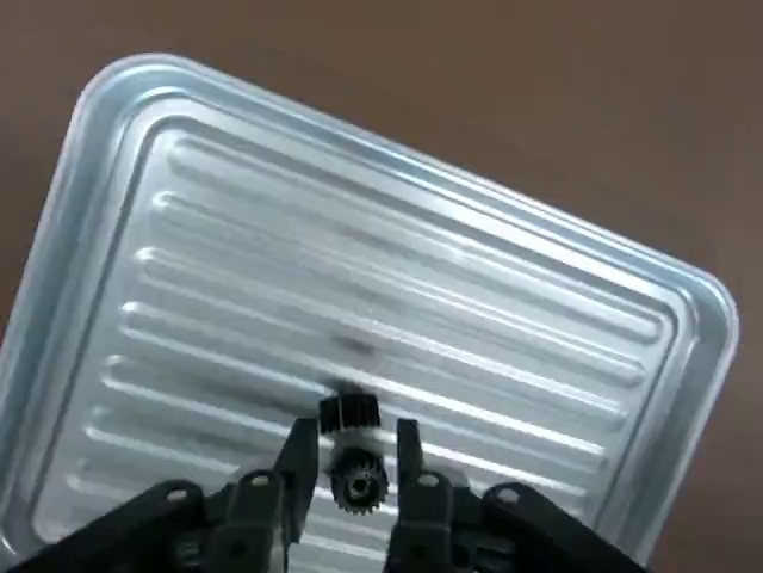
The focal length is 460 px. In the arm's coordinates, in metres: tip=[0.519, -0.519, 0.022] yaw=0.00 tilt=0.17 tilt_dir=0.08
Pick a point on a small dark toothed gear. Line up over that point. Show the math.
Small dark toothed gear: at (355, 485)
Going straight down, the gripper lands at: (355, 427)
Error right in the image ≈ 0.000 m
Error up in the image ≈ -0.022 m
Image right, in the arm's axes = (cos(yaw), sin(yaw)) = (cos(0.00), sin(0.00)) = (1.000, 0.000)
Image up, in the arm's axes = (-sin(yaw), cos(yaw)) = (0.000, 1.000)
Move = error right × image right + error up × image up = 0.000 × (1.000, 0.000) + (-0.022) × (0.000, 1.000) = (0.000, -0.022) m
Target = tip + move = (0.519, -0.519) + (0.000, -0.022) = (0.519, -0.541) m
Distance to move = √(0.000² + (-0.022)²) = 0.022 m
Lined up already (within 0.02 m)? 0.022 ≥ 0.02, so no
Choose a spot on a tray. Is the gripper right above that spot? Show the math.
Tray: at (394, 215)
Going straight down, the gripper lands at: (355, 427)
Error right in the image ≈ 0.016 m
Error up in the image ≈ 0.077 m
Image right, in the arm's axes = (cos(yaw), sin(yaw)) = (cos(0.00), sin(0.00)) = (1.000, 0.000)
Image up, in the arm's axes = (-sin(yaw), cos(yaw)) = (0.000, 1.000)
Move = error right × image right + error up × image up = 0.016 × (1.000, 0.000) + 0.077 × (0.000, 1.000) = (0.016, 0.077) m
Target = tip + move = (0.519, -0.519) + (0.016, 0.077) = (0.535, -0.442) m
Distance to move = √(0.016² + 0.077²) = 0.079 m
Lined up (within 0.02 m)? 0.079 ≥ 0.02, so no
